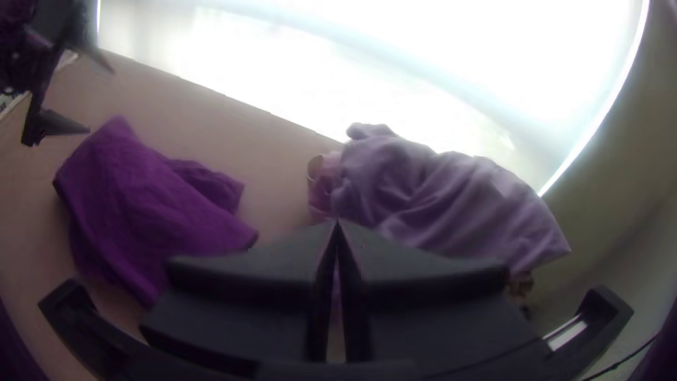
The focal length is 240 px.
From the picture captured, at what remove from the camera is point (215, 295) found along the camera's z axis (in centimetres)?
3.6

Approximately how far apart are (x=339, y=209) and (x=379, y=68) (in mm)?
385

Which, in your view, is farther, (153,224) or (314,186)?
(314,186)

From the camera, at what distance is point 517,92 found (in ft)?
1.386

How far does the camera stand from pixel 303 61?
51.4 cm

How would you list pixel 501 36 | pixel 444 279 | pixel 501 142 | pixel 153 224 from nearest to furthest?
pixel 444 279 < pixel 153 224 < pixel 501 36 < pixel 501 142

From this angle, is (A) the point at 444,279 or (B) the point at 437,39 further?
(B) the point at 437,39

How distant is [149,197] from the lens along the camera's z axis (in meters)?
0.186

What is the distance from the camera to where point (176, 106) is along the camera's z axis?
38.1cm

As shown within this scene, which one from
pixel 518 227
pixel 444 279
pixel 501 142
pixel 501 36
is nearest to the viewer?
pixel 444 279

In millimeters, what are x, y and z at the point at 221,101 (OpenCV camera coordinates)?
(-235, -119, 432)

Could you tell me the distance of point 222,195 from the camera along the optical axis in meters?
0.262

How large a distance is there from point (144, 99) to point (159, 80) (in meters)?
0.082

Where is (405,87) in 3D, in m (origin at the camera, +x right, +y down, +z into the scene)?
(0.145, -0.161, 0.497)

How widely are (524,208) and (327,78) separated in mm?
459

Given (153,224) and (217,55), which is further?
(217,55)

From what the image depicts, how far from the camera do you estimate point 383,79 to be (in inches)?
19.62

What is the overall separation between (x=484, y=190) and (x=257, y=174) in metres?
0.293

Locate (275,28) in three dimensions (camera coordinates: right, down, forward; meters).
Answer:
(-0.146, -0.305, 0.481)

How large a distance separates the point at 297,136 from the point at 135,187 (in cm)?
29.0

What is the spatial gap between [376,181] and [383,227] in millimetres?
44

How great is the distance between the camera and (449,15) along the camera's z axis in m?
0.382

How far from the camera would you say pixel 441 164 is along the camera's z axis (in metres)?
0.225
